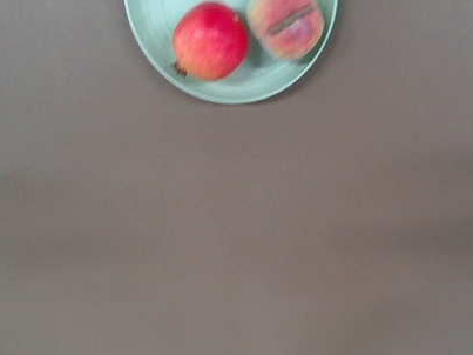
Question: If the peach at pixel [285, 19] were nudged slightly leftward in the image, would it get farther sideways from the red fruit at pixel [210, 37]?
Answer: no

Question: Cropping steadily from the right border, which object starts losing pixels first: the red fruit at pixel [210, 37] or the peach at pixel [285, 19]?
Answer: the peach

